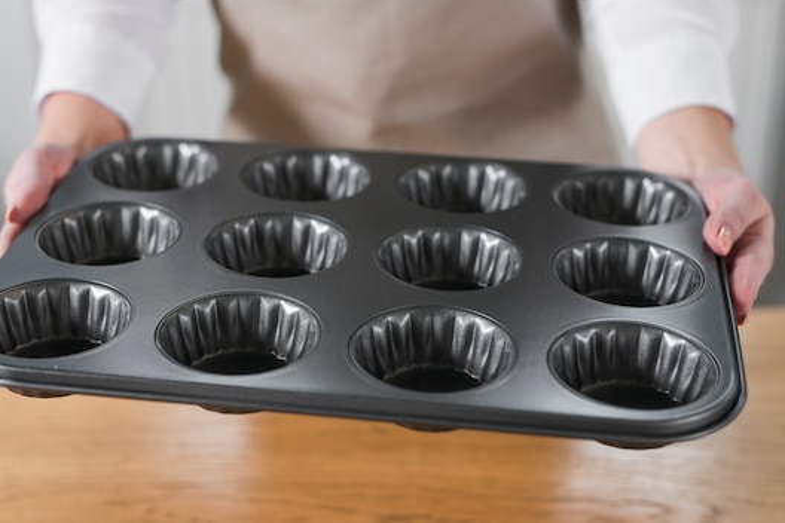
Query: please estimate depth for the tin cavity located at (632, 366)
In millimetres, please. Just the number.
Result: 754
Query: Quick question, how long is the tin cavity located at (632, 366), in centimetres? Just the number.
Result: 7.3
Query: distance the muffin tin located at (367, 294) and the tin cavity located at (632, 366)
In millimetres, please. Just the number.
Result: 120
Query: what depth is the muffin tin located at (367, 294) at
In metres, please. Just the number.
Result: 0.763
